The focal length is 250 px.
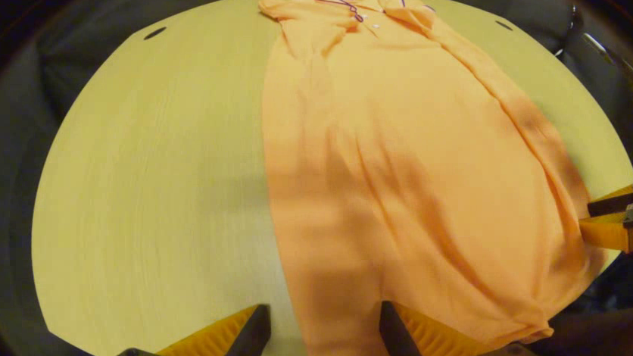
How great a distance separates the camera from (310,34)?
255 mm

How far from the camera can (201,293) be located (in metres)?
0.13

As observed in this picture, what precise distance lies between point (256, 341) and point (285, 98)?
0.21 m

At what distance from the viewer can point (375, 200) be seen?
0.16 metres

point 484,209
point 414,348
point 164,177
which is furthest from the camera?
point 164,177

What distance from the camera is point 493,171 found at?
161mm

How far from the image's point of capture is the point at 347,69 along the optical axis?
222 millimetres

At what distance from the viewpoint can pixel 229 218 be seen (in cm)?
15.8

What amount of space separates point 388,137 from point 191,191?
0.520 feet

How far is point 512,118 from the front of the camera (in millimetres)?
184

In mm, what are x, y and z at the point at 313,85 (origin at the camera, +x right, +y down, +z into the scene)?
(-3, -97, 209)

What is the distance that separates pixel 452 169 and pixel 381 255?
0.09 metres

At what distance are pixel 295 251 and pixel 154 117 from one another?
0.23 metres

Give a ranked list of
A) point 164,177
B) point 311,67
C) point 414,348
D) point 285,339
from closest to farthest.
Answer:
point 414,348 → point 285,339 → point 164,177 → point 311,67

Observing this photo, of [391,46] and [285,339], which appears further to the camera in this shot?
[391,46]

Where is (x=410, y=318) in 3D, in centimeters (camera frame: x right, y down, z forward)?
(5.2, 8.6, 10.5)

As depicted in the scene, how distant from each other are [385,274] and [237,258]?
0.10m

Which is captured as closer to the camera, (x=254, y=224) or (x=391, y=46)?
(x=254, y=224)

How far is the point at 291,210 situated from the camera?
157 mm

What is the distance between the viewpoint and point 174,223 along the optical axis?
15.9 cm

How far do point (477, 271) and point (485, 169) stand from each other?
0.09m

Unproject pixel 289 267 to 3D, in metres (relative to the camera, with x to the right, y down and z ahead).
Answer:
(-0.017, 0.063, 0.141)

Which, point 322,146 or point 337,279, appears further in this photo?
point 322,146
